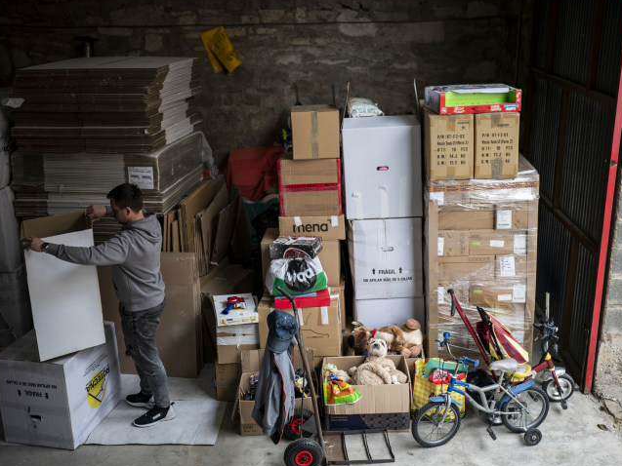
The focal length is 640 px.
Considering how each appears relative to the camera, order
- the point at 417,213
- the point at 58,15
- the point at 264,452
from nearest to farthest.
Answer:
the point at 264,452, the point at 417,213, the point at 58,15

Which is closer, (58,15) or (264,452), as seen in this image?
(264,452)

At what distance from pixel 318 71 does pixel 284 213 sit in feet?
6.92

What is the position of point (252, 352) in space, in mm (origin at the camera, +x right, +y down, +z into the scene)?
(-409, 839, 4533)

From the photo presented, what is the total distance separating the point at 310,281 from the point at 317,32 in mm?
2858

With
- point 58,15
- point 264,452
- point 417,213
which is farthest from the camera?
point 58,15

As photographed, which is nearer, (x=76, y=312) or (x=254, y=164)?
(x=76, y=312)

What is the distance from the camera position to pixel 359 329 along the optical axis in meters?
4.84

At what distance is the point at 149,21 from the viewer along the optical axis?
6360 millimetres

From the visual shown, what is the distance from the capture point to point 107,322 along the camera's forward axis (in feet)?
14.9

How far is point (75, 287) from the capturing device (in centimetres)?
405

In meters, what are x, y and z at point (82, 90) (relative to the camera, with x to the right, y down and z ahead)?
(-1.74, -1.09, 4.96)

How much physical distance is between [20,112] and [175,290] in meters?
1.83

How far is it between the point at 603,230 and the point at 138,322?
10.1 feet

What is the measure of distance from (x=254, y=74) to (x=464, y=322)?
3.33 meters

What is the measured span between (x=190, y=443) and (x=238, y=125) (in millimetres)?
3455

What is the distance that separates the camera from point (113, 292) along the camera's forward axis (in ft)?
16.3

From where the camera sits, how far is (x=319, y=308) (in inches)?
181

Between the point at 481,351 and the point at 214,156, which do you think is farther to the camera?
the point at 214,156

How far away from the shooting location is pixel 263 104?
6530mm

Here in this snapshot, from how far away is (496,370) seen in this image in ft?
13.5

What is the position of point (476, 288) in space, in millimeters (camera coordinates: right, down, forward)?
(1210, 404, 4689)

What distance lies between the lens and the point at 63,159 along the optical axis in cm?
519
